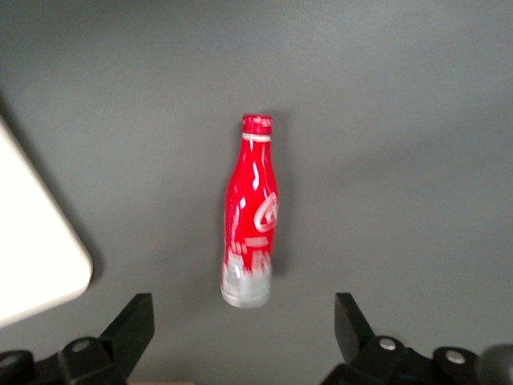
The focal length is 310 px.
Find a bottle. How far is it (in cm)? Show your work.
Pixel: (252, 192)
Opposite edges: (243, 306), (259, 114)
Apparent span = √((259 - 243)² + (306 - 114)²) = 193 px
Real span ≈ 18.6 cm
Distance = focal length × real span / apparent span = 310 × 18.6 / 193 = 29.9 cm
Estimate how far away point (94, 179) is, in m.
0.312
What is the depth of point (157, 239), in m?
0.332
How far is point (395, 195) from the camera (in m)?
0.329
